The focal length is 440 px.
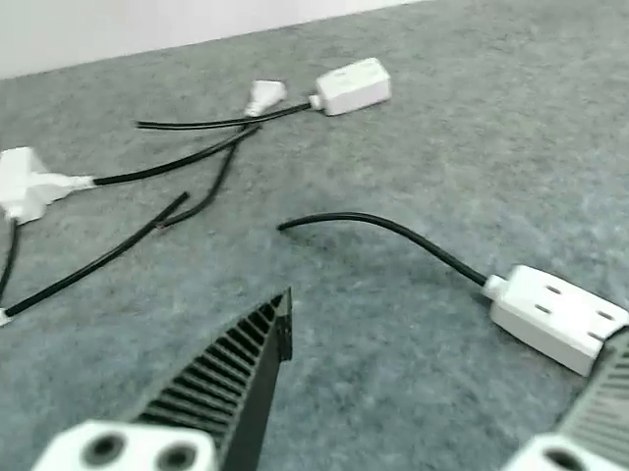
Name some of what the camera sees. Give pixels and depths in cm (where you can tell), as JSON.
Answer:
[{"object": "grey carpet", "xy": [472, 158], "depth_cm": 28.0}, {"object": "black cord", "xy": [393, 229]}, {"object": "loose white plug", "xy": [263, 96], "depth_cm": 33.7}, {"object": "white wall", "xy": [148, 29], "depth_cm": 41.9}, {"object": "white socket block", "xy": [555, 316], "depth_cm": 19.2}]

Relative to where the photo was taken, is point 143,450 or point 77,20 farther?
point 77,20

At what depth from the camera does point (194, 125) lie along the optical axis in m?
0.310

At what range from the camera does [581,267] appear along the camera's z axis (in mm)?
224

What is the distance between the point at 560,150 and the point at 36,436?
1.077ft

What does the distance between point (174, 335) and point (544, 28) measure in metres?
0.358

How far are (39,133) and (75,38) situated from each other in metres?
0.110

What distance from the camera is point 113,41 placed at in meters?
0.424

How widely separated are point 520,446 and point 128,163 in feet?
0.994

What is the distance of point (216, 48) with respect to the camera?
0.412 metres

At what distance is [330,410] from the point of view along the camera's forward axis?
0.201m

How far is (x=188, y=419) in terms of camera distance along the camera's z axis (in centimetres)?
8.2

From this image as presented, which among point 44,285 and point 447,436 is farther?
point 44,285

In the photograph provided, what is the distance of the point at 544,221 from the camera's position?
24.4 centimetres

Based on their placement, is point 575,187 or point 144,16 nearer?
point 575,187

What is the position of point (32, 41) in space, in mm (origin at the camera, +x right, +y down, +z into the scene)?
(-266, -183, 418)

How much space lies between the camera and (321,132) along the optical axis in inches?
12.52

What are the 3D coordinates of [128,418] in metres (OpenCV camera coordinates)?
(-0.033, 0.033, 0.080)
